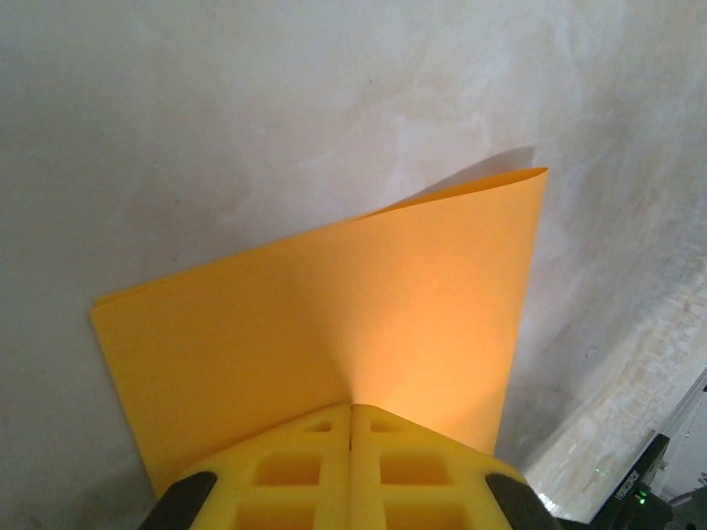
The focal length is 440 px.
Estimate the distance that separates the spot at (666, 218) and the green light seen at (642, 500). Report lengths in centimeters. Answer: The distance is about 32.9 cm.
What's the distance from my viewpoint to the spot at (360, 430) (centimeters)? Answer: I'd estimate 7.8 cm.
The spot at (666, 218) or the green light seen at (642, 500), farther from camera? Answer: The green light seen at (642, 500).
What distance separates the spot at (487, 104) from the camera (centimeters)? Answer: 8.8 cm, roughly.
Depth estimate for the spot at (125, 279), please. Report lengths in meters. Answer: The depth is 0.055 m.
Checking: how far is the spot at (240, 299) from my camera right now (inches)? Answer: Somewhere near 2.6 in.
